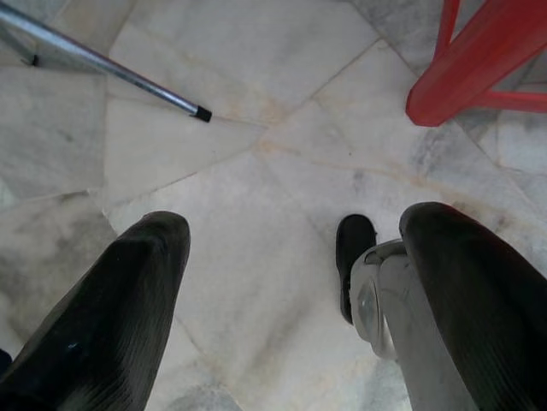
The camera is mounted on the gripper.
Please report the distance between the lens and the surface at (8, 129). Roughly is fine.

about 28 inches

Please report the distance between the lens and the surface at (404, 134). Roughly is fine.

about 25 inches

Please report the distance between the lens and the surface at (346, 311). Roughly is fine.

about 24 inches

